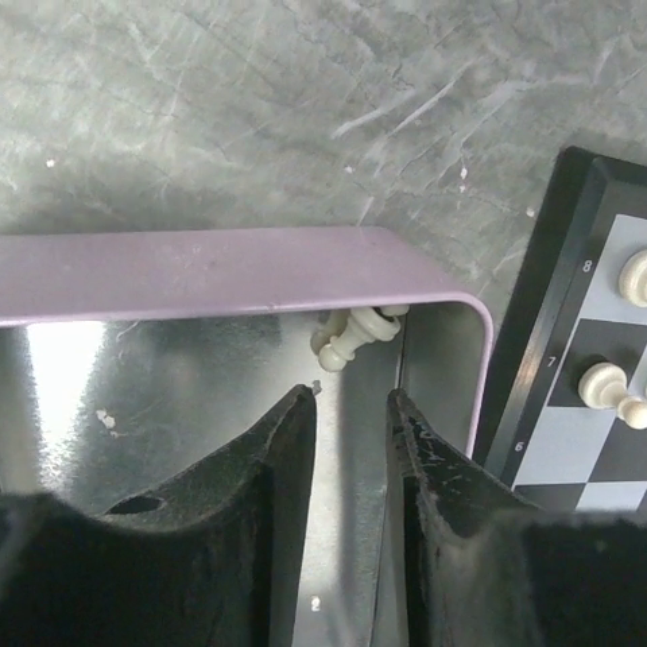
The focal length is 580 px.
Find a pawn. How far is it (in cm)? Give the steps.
Position in the image: (603, 384)
Edge pixels: (587, 370), (644, 427)
Size in the image = sqrt((644 - 587)**2 + (427 - 370)**2) = 81 px
True size ~ 2.4 cm
Distance from the camera = focal length * true size / size in the image = 580 * 2.4 / 81 = 17.2 cm
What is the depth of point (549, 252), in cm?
17.2
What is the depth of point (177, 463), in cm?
17.0
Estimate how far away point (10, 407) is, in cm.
14.9
